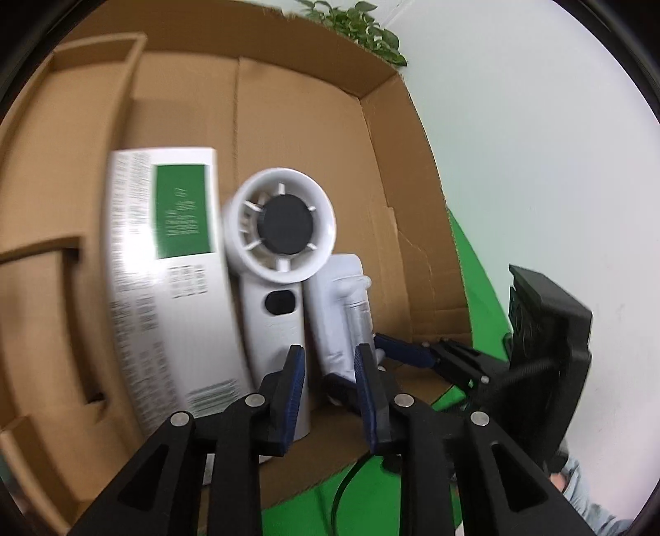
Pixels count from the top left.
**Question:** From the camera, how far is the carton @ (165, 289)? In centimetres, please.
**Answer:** 9.8 cm.

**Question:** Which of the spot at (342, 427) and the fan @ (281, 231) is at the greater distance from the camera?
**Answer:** The spot at (342, 427).

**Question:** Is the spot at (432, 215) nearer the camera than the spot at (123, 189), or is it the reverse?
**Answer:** The spot at (123, 189).

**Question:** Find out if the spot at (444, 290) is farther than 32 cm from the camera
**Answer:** No.

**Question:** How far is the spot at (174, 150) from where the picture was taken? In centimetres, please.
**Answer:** 10.0 cm.

